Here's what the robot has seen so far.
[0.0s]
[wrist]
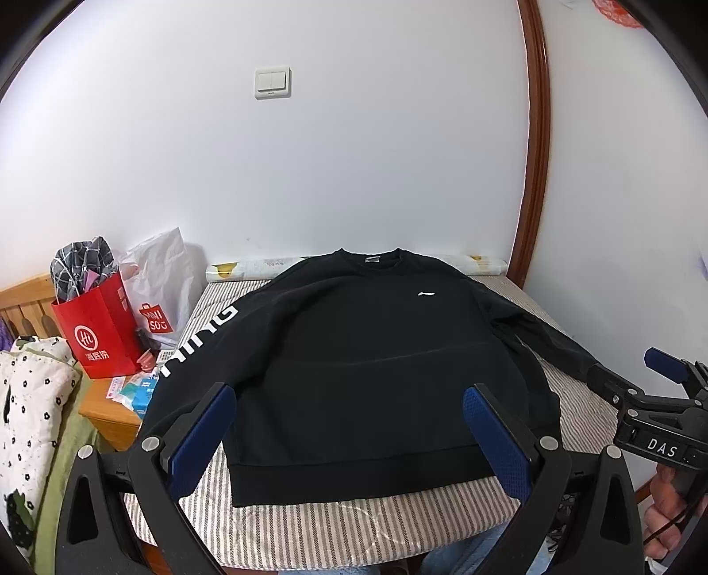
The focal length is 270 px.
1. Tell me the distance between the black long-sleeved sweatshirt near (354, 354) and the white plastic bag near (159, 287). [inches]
20.4
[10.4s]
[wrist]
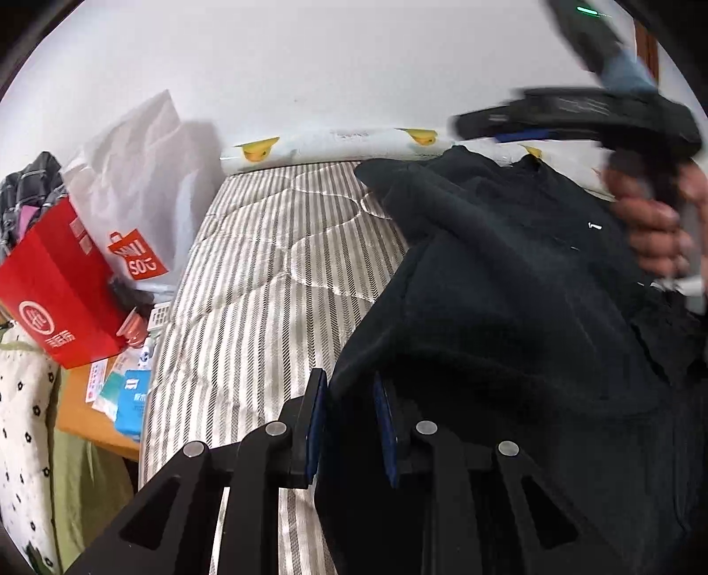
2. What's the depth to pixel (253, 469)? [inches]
2.3
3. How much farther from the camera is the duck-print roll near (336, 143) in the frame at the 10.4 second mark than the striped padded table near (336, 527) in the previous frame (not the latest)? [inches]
4.3
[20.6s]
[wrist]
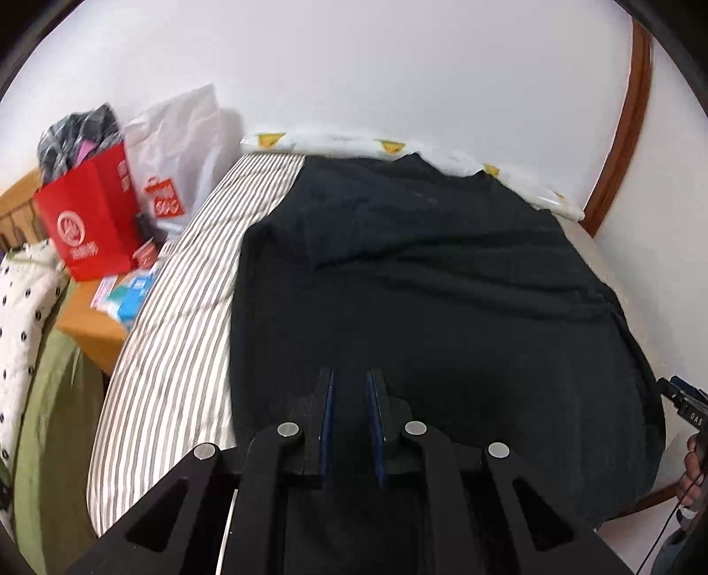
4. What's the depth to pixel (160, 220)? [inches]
18.1
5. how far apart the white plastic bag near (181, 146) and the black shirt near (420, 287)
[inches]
19.0
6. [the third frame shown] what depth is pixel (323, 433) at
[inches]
2.9
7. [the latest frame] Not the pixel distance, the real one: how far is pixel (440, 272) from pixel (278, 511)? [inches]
10.4
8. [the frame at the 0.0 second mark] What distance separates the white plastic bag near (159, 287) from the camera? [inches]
22.4
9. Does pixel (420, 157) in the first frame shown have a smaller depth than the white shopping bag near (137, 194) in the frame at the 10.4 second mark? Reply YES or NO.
NO
